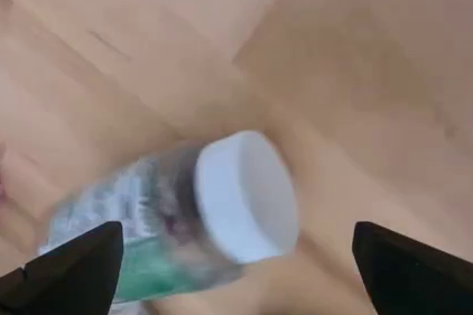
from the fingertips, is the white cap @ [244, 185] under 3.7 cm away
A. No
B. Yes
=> B
